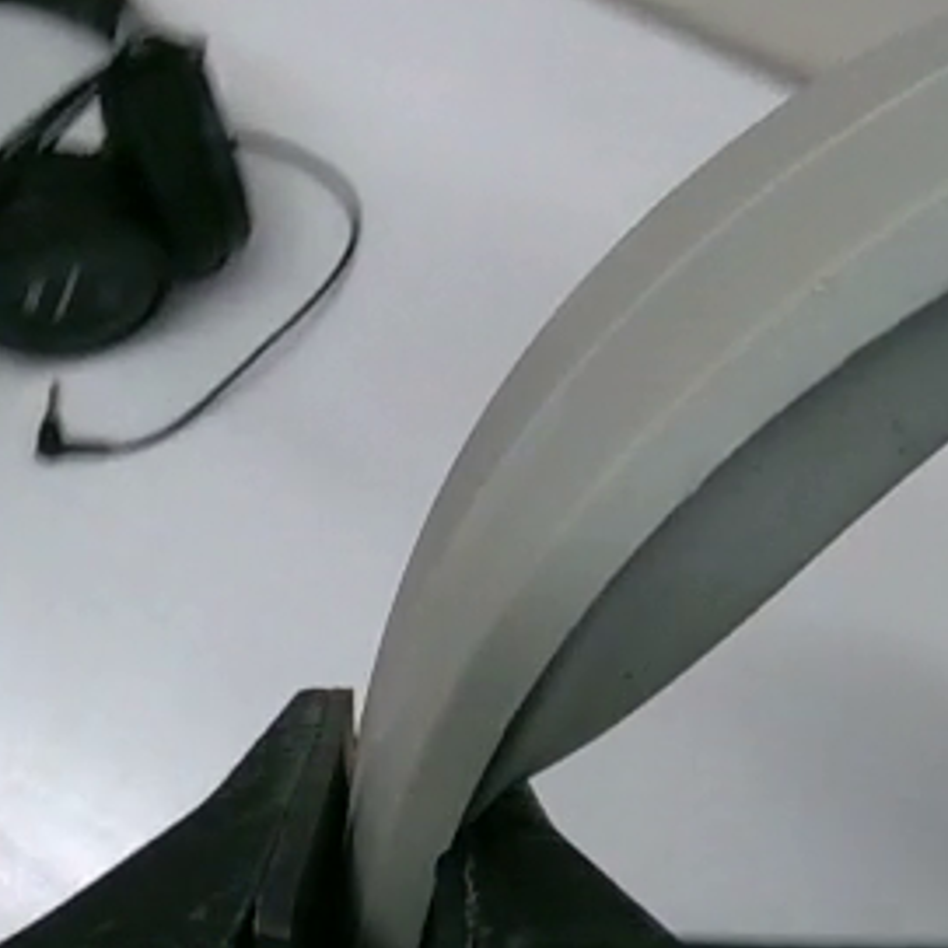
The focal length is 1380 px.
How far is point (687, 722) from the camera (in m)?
0.452
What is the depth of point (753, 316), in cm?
8.8
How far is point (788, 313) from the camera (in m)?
0.086
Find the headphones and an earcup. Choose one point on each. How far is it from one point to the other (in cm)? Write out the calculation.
Headphones: at (57, 246), depth ≈ 41.5 cm
Earcup: at (159, 106), depth ≈ 41.6 cm
Offset in the image plane ≈ 5.2 cm
Depth offset = 41.6 − 41.5 = 0.1 cm
Total distance = √(offset in the image plane² + depth offset²) = √(5.2² + 0.1²) = 5.2 cm
